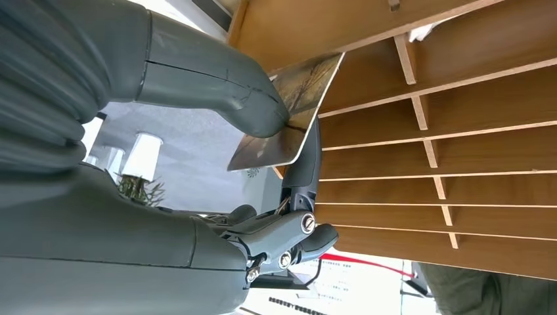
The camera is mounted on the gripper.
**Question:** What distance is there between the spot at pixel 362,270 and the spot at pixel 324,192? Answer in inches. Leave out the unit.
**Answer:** 212.3

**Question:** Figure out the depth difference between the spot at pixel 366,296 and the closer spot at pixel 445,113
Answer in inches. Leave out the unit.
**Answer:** 185.4

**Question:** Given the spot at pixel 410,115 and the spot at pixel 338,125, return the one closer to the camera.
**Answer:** spot at pixel 410,115

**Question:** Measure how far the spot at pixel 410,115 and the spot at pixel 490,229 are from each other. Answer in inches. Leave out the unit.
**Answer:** 3.3

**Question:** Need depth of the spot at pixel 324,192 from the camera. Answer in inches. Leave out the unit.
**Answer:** 9.1

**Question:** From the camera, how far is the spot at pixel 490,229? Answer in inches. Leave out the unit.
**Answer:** 6.4

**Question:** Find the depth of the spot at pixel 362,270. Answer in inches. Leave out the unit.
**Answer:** 198.5

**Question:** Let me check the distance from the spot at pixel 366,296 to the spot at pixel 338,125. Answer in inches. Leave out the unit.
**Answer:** 214.1

